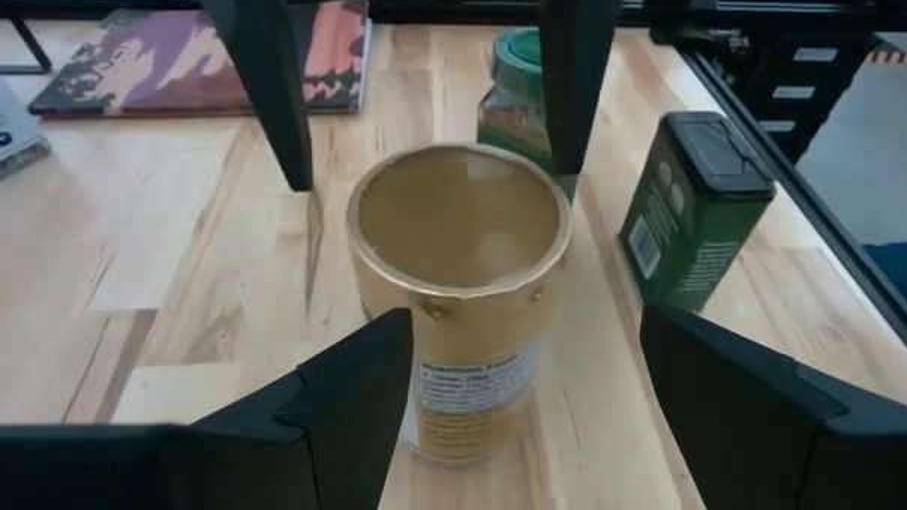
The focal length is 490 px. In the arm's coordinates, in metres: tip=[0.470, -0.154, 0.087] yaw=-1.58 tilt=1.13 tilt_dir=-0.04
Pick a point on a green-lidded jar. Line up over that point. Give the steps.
Green-lidded jar: pixel (517, 96)
Where the gripper would land: (491, 489)
Offset right in the image ≈ 0.004 m
Offset up in the image ≈ 0.119 m
Image right, in the arm's axes = (cos(yaw), sin(yaw)) = (cos(-1.58), sin(-1.58)) = (-0.009, -1.000)
Image up, in the arm's axes = (-sin(yaw), cos(yaw)) = (1.000, -0.009)
Move = offset right * image right + offset up * image up = 0.004 * (-0.009, -1.000) + 0.119 * (1.000, -0.009) = (0.119, -0.005) m
New position = tip + move = (0.470, -0.154) + (0.119, -0.005) = (0.589, -0.159) m
Length of the move = sqrt(0.119^2 + (-0.005)^2) = 0.119 m
Lined up before moving (within 0.02 m)? 0.119 >= 0.02, so no
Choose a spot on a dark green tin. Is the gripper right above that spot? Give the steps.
Dark green tin: pixel (693, 201)
Where the gripper would land: (491, 489)
Offset right in the image ≈ 0.077 m
Offset up in the image ≈ 0.088 m
Image right, in the arm's axes = (cos(yaw), sin(yaw)) = (cos(-1.58), sin(-1.58)) = (-0.009, -1.000)
Image up, in the arm's axes = (-sin(yaw), cos(yaw)) = (1.000, -0.009)
Move = offset right * image right + offset up * image up = 0.077 * (-0.009, -1.000) + 0.088 * (1.000, -0.009) = (0.087, -0.078) m
New position = tip + move = (0.470, -0.154) + (0.087, -0.078) = (0.557, -0.232) m
Length of the move = sqrt(0.087^2 + (-0.078)^2) = 0.117 m
Lined up (within 0.02 m)? 0.117 >= 0.02, so no
